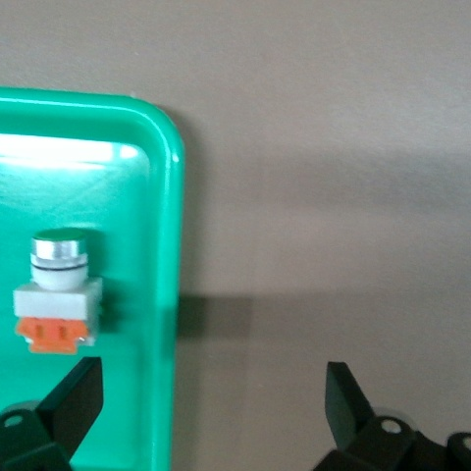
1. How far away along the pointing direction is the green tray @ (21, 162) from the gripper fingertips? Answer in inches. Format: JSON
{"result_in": 2}
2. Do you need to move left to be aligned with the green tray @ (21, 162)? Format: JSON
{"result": true}
